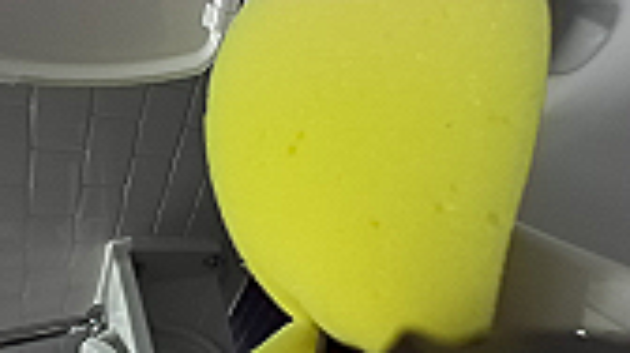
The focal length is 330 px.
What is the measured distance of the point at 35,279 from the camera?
722mm

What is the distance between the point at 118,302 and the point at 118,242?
5.50 inches

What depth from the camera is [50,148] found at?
57.2 centimetres

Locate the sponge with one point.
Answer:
[384, 159]

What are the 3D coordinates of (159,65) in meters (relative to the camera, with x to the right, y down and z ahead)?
(-0.125, -0.097, 0.279)

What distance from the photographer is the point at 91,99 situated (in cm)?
55.5

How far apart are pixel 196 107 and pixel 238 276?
24.09 inches

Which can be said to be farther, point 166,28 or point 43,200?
point 43,200

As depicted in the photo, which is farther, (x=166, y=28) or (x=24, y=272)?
(x=24, y=272)

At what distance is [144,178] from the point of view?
69.4 centimetres

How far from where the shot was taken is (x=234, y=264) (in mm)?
1014

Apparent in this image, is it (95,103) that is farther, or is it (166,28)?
(95,103)

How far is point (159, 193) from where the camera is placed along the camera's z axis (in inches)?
28.95

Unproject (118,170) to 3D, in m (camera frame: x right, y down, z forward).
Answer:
(-0.378, -0.017, 0.656)

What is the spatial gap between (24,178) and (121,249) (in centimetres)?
25.0

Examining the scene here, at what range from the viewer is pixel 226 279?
104.0cm

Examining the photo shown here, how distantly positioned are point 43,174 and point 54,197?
5.6 cm

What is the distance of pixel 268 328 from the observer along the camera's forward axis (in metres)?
0.98
